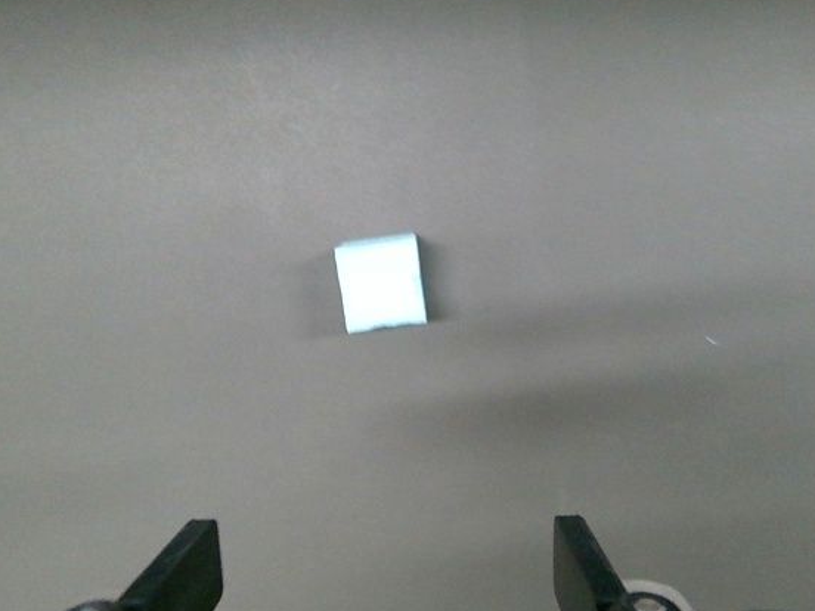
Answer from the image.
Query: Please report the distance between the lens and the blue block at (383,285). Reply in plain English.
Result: The z-distance from the camera to the blue block at (383,285) is 417 mm.
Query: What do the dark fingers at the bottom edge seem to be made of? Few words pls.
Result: Black plastic or rubber, by the look
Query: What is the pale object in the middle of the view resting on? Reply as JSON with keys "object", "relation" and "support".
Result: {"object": "pale block", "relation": "on", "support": "plain grey surface"}
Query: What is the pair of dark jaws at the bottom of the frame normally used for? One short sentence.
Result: They're normally used to grip and pick up objects.
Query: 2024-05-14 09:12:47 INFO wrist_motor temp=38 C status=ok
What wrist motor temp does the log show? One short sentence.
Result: The log shows a wrist motor temp of 38 C.
